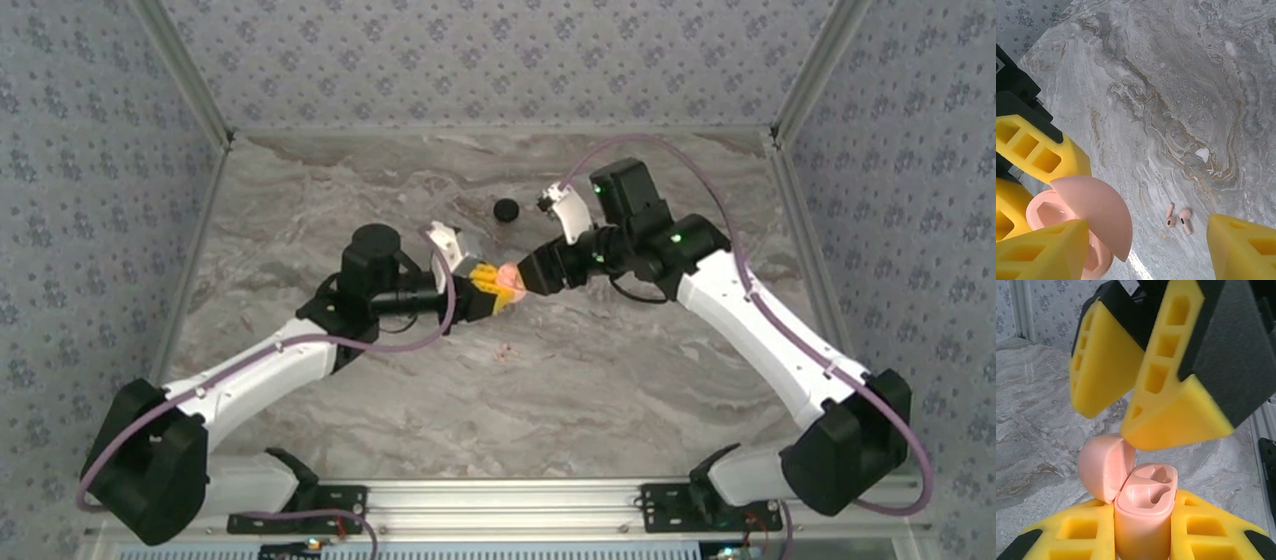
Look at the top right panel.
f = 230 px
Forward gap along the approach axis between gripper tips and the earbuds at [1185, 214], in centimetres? 16.0 cm
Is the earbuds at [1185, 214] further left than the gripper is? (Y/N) N
